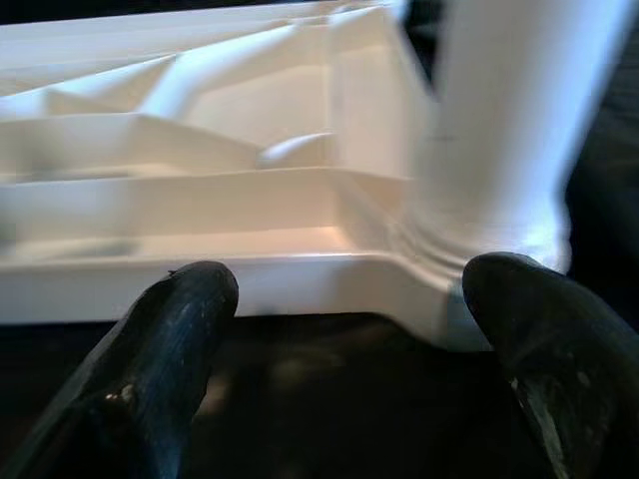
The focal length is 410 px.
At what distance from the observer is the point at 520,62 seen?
0.08 metres

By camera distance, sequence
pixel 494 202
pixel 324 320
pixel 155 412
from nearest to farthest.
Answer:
pixel 155 412 → pixel 494 202 → pixel 324 320

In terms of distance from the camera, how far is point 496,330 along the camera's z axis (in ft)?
0.28

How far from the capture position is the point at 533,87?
83mm

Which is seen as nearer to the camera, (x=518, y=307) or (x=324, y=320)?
(x=518, y=307)

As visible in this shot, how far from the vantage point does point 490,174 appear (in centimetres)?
9.8

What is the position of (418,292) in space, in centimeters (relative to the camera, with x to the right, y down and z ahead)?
(3.1, 1.8, 12.2)

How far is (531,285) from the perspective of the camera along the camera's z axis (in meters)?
0.08

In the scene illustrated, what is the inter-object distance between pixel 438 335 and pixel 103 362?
0.311 feet

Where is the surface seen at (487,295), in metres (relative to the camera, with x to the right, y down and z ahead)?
(0.038, 0.014, 0.089)

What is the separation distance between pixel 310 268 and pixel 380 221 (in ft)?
0.10

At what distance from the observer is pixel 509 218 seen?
4.13 inches

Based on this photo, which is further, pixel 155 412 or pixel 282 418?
pixel 282 418

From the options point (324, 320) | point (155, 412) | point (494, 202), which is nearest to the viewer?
point (155, 412)

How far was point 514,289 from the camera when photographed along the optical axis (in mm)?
81

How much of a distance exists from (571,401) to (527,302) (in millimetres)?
19

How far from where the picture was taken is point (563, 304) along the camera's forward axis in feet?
0.23

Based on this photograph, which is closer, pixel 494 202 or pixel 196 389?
pixel 196 389

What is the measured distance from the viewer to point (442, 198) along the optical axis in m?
0.11

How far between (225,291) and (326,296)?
55 millimetres

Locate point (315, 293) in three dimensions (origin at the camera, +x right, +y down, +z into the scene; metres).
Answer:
(-0.001, 0.021, 0.139)

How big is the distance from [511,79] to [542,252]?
2.03 inches
